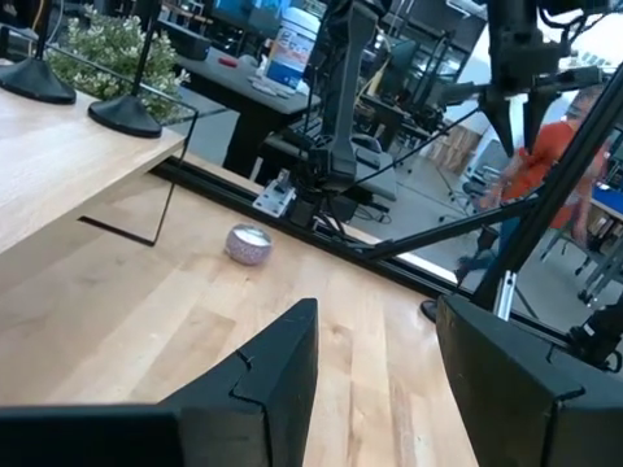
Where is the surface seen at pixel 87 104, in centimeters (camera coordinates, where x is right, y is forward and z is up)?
(-22.5, 43.4, 13.0)

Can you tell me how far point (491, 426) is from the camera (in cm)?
7.6

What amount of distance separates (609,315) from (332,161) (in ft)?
1.88

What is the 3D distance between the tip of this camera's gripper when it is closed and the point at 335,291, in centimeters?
51.3

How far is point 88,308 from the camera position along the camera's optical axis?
0.40 meters

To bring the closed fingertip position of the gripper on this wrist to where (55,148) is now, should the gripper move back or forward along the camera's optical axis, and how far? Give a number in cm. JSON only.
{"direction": "forward", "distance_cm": 21.1}

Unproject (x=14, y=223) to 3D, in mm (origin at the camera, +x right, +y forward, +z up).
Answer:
(-153, 225, 5)

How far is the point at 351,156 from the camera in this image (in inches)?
27.71

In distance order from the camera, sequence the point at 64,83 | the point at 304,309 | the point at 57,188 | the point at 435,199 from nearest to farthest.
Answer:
the point at 304,309 → the point at 57,188 → the point at 64,83 → the point at 435,199

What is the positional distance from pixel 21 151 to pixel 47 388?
0.555ft

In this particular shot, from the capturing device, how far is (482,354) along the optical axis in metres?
0.08

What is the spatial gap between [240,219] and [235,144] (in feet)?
1.36

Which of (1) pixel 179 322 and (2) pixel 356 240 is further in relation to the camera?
(2) pixel 356 240

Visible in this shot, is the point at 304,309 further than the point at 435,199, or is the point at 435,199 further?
the point at 435,199

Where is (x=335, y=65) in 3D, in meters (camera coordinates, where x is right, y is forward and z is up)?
(0.040, 0.678, 0.271)

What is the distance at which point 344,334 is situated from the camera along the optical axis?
0.53 meters

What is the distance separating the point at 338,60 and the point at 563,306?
3904mm

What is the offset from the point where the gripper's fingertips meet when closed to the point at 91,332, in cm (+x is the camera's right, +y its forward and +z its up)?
(-20.7, 26.5, -6.6)

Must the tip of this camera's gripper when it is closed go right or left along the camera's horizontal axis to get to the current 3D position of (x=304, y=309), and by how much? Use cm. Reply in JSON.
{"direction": "left", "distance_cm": 1.8}

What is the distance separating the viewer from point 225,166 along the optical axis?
108.3 cm

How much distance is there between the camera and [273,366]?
0.07m

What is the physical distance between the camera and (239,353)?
0.07m

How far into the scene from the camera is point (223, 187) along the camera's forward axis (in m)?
0.77

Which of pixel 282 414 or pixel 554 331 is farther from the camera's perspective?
pixel 554 331

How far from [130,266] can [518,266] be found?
23.60 inches

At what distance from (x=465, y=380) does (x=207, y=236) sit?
0.55 m

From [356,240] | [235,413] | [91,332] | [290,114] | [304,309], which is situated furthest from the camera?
[290,114]
